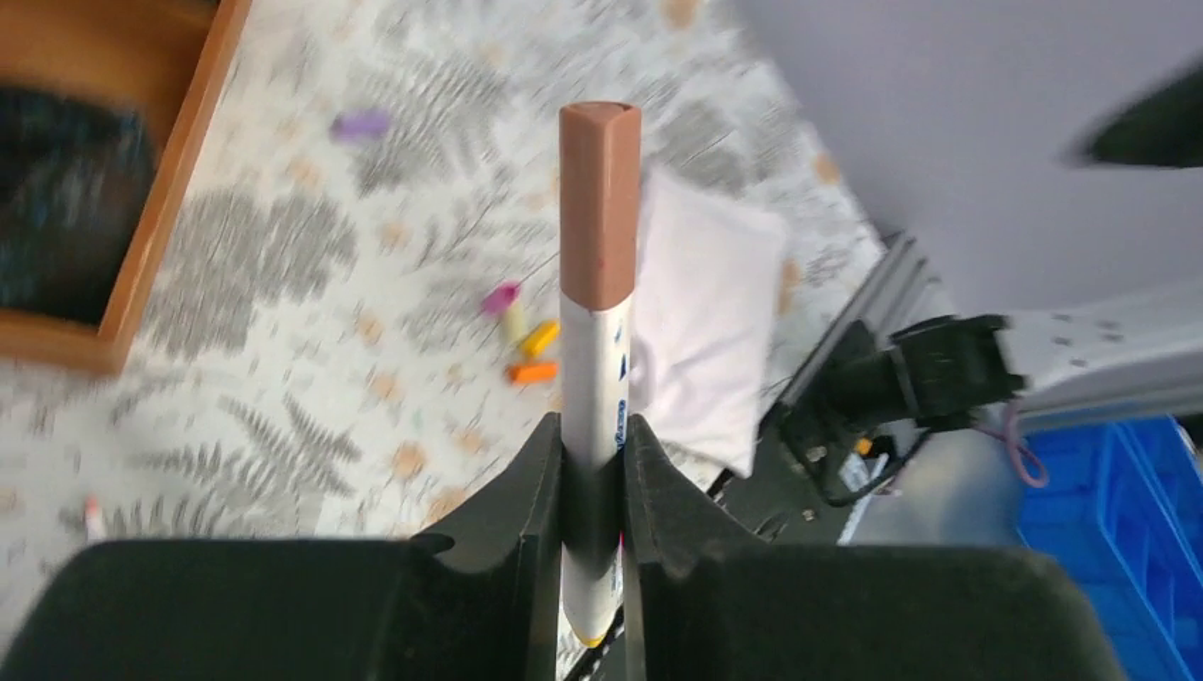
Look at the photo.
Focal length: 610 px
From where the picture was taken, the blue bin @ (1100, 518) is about 25.1 in away.
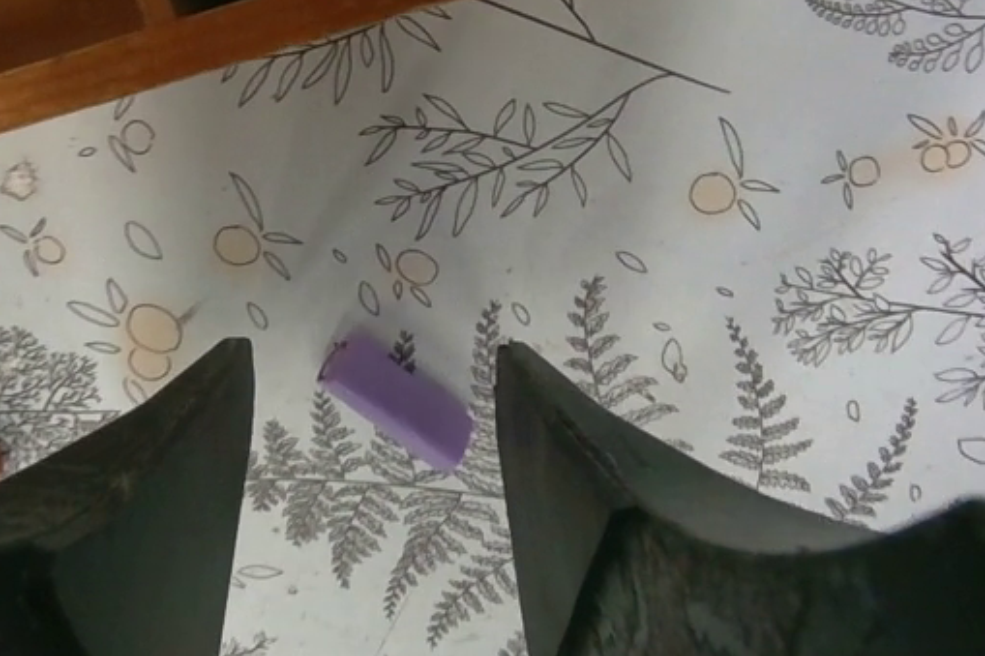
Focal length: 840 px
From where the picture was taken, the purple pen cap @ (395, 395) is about 6.4 in away.
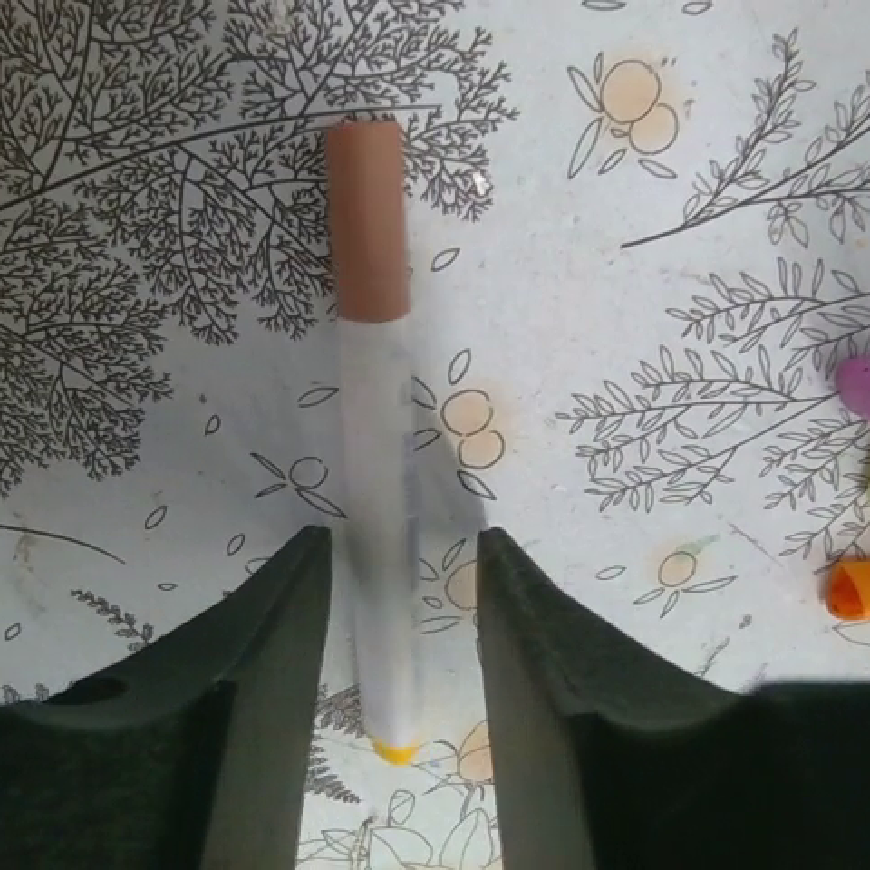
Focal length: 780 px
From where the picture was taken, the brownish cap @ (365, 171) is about 4.8 in away.
